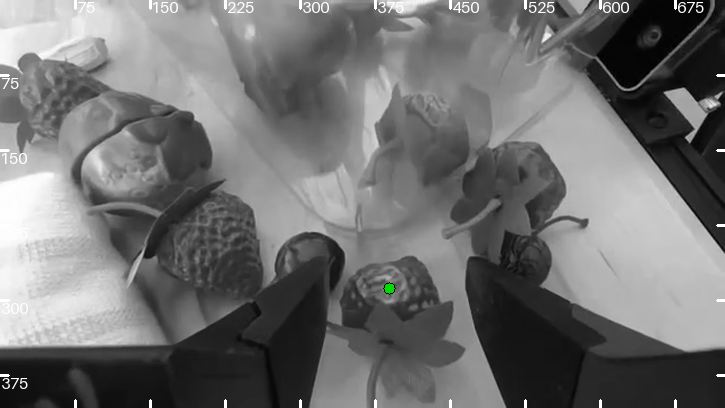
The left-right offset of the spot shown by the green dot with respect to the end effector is 0.3 cm to the left.
